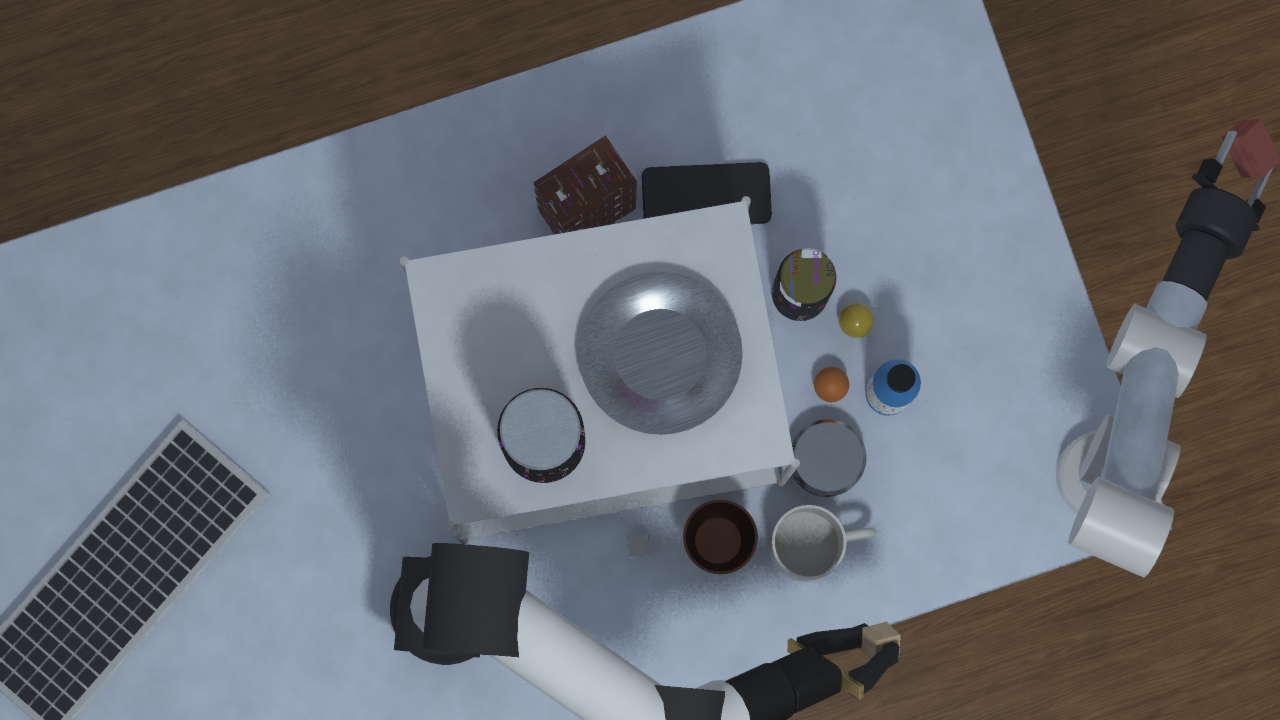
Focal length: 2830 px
What's the range from the camera to the ball @ (856, 320)? Round it.
316 cm
Give me the range from the camera to the cube @ (878, 638). Round it.
293 cm
please estimate depth for the spot at (825, 281)
Round it.
306 cm
Is the camera closer to the jar @ (803, 284) than to the spot at (425, 68)?
yes
Give the depth of the spot at (491, 200) relative to the camera. Round it.
321 cm
